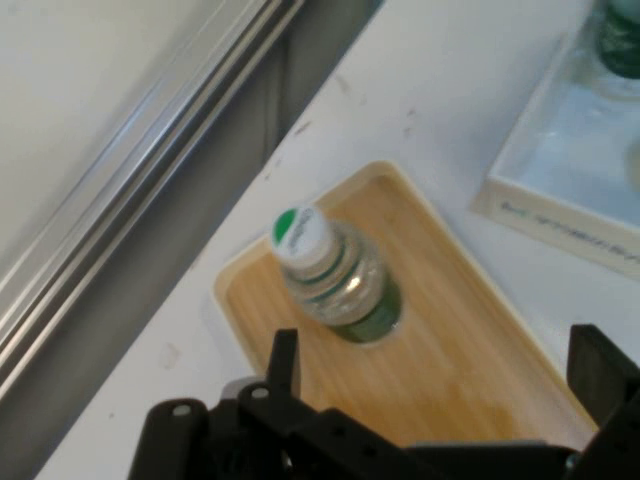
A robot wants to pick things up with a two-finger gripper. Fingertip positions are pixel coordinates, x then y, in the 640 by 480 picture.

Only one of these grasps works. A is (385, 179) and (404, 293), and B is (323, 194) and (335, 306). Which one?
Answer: B

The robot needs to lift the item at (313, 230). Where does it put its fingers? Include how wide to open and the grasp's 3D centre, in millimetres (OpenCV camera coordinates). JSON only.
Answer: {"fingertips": [[263, 303], [366, 206]], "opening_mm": 78, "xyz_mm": [-3, 9, 333]}

